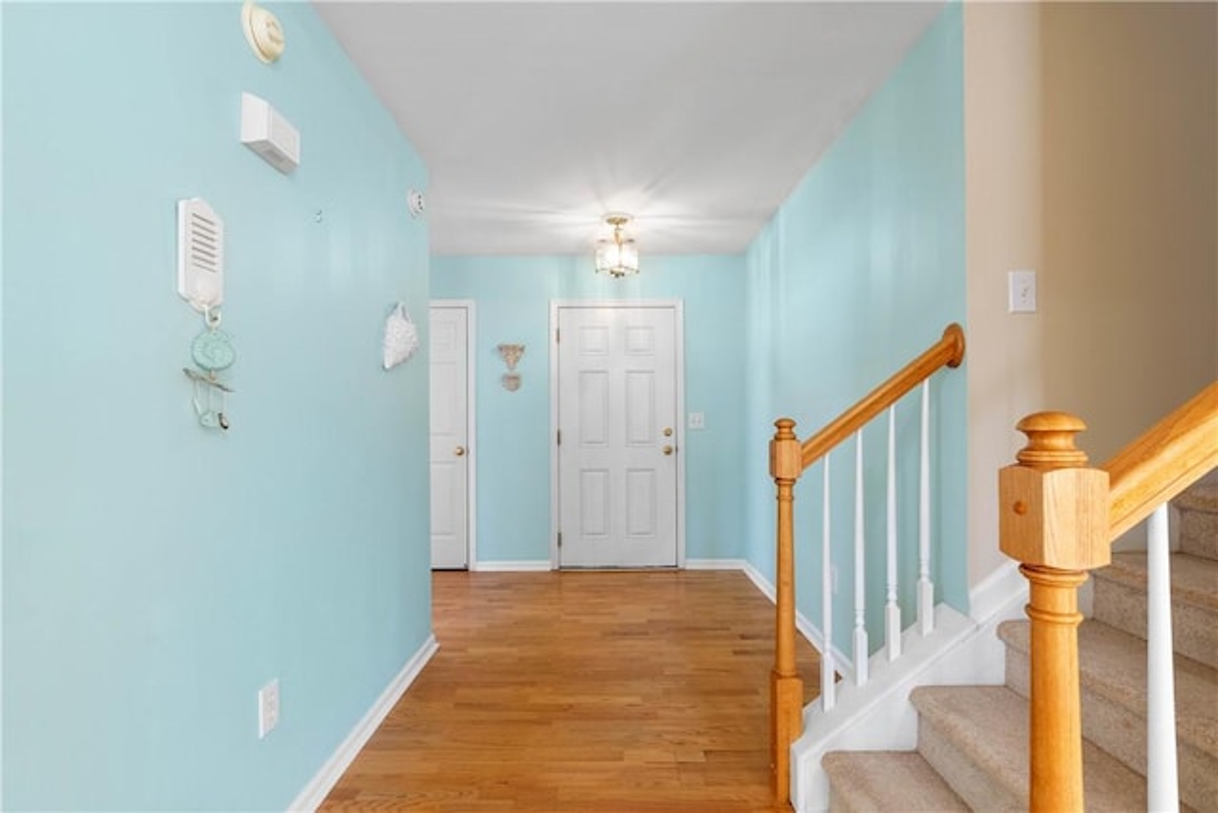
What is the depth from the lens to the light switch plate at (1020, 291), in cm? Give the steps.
Opposite edges: (1021, 270), (1021, 313)
True size across the view ≈ 11.9 cm
Size in pixels = 313 − 270 = 43 px
Focal length ≈ 650 px
Depth = focal length × true size / size in pixels = 650 × 11.9 / 43 = 179.9 cm
